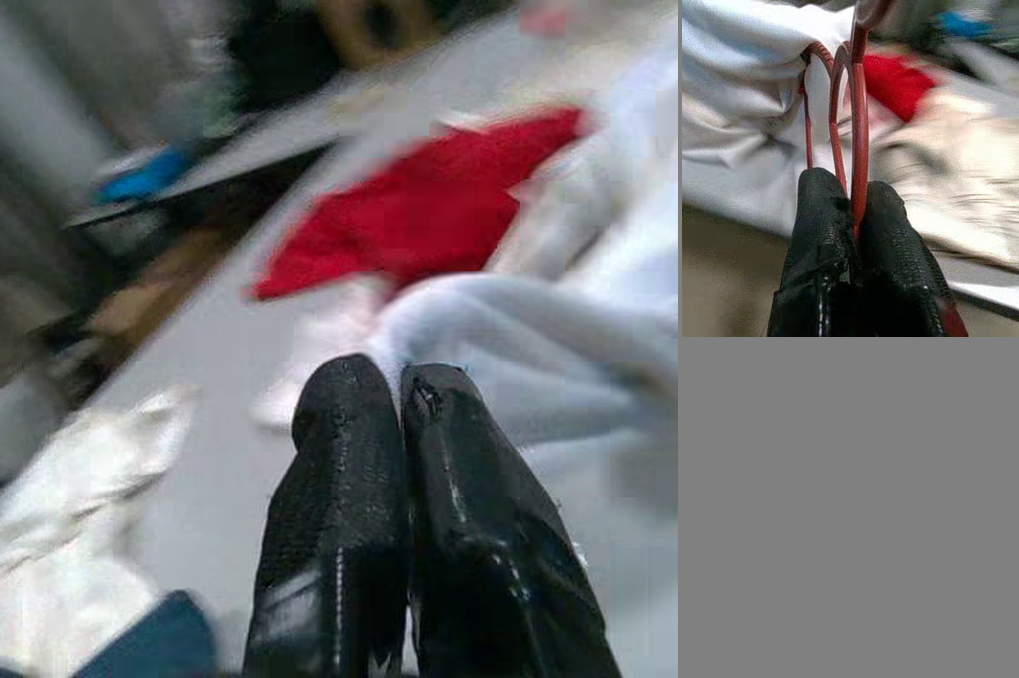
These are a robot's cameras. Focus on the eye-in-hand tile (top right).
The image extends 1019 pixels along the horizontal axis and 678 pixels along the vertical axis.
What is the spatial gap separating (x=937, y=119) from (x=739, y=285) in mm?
753

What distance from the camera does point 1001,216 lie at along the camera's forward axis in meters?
0.28

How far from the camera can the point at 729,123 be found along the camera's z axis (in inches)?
9.77

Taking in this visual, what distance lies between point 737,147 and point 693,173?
44 mm

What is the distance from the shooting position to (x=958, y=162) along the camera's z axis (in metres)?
0.31

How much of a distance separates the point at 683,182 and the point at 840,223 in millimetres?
209

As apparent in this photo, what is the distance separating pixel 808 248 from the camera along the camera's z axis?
0.197 ft

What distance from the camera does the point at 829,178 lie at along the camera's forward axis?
0.08 metres

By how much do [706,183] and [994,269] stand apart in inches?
9.96

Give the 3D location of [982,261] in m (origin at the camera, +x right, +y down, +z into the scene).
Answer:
(0.110, 0.078, 0.250)

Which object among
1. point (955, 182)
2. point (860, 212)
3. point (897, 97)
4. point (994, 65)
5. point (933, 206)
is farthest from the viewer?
point (994, 65)

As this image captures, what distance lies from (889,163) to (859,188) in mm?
225

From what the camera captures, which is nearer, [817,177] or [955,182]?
[817,177]

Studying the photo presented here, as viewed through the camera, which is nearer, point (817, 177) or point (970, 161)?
point (817, 177)

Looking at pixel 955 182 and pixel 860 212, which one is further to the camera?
pixel 955 182

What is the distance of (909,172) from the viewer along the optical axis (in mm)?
265

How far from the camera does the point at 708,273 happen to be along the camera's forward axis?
2.679 feet

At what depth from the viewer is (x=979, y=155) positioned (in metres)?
0.35

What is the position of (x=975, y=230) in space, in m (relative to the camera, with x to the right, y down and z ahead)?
(0.100, 0.050, 0.239)

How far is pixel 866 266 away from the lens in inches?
2.56

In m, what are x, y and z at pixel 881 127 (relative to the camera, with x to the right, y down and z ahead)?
(0.035, -0.048, 0.338)

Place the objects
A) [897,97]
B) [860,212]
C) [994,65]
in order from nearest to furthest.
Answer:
[860,212] < [897,97] < [994,65]
